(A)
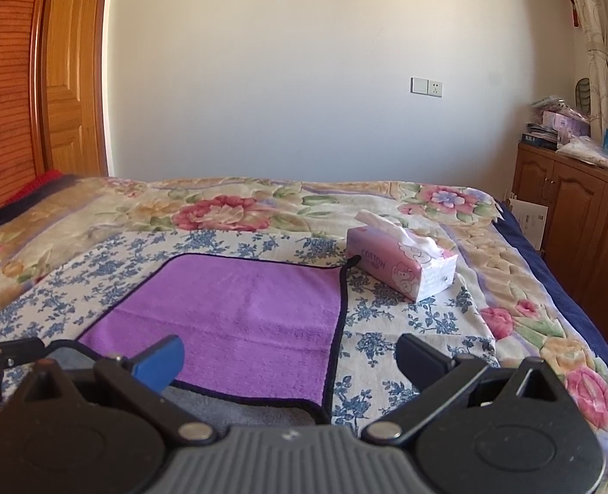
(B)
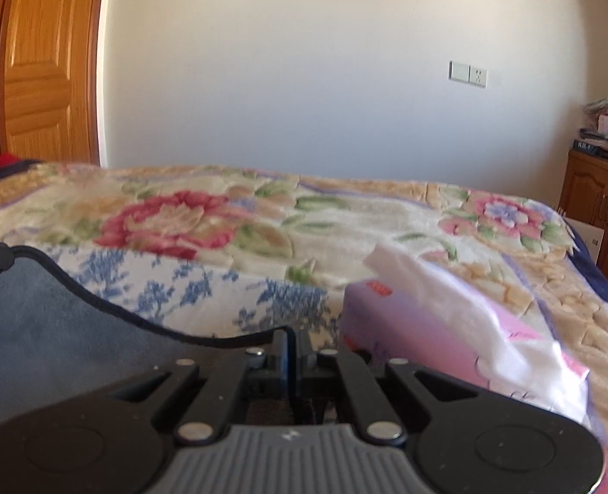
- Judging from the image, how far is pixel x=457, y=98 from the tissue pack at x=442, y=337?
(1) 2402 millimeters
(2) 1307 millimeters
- (2)
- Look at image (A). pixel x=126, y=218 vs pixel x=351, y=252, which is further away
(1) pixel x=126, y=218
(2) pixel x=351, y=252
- (1)
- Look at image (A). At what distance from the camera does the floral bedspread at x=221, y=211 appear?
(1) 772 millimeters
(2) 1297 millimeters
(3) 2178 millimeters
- (1)
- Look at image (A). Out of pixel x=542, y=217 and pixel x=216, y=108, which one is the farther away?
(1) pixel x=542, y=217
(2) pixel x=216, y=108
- (2)
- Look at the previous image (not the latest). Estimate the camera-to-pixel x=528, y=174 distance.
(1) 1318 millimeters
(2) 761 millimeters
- (1)
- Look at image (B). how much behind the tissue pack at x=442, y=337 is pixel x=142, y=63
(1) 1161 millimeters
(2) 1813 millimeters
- (1)
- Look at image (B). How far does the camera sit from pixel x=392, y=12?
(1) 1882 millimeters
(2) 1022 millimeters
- (2)
